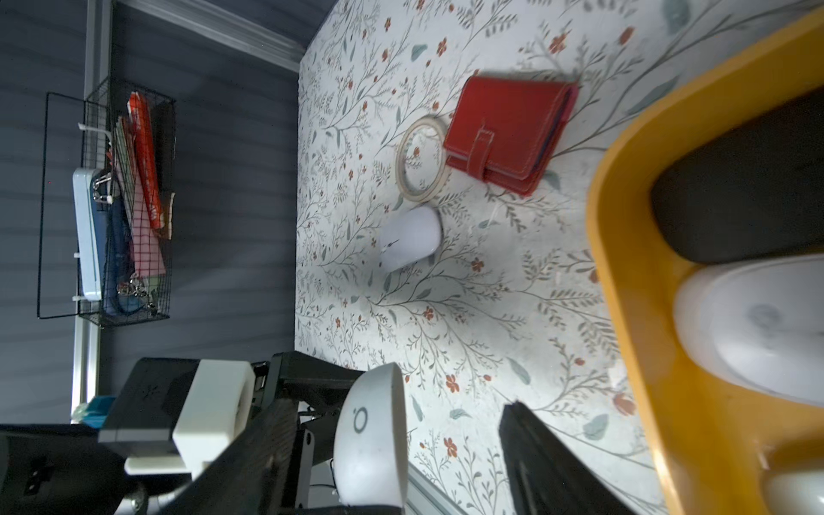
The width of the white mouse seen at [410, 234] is 0.059 metres.
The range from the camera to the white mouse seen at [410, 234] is 0.333 metres.
